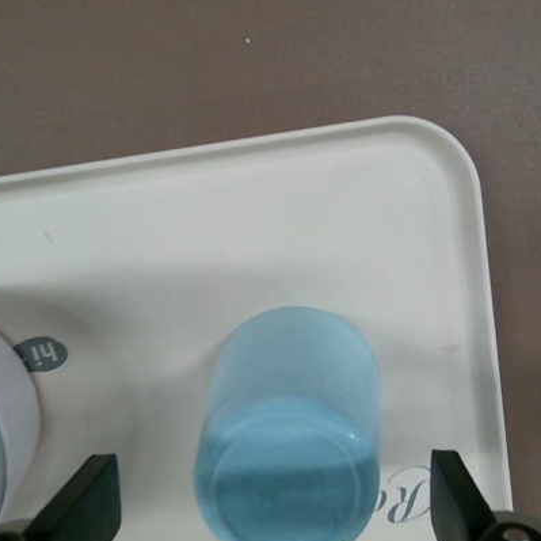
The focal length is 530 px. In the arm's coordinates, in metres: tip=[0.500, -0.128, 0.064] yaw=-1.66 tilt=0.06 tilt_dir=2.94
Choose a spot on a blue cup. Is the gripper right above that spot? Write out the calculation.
Blue cup: pixel (285, 441)
Where the gripper would land: (277, 462)
Gap right in the image ≈ 0.004 m
Gap up in the image ≈ 0.015 m
Image right, in the arm's axes = (cos(yaw), sin(yaw)) = (cos(-1.66), sin(-1.66)) = (-0.089, -0.996)
Image up, in the arm's axes = (-sin(yaw), cos(yaw)) = (0.996, -0.089)
Move = gap right × image right + gap up × image up = 0.004 × (-0.089, -0.996) + 0.015 × (0.996, -0.089) = (0.015, -0.005) m
Goal = tip + move = (0.500, -0.128) + (0.015, -0.005) = (0.515, -0.133) m
Distance to move = √(0.015² + (-0.005)²) = 0.016 m
Lined up (within 0.02 m)? 0.016 < 0.02, so yes
